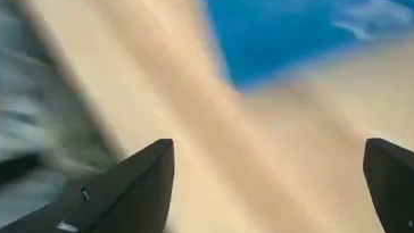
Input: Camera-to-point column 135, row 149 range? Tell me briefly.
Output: About 25.8 cm.
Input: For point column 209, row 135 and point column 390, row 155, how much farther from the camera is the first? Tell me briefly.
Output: 10.6 cm more distance.
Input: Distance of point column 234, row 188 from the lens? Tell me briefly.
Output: Around 19.6 cm.
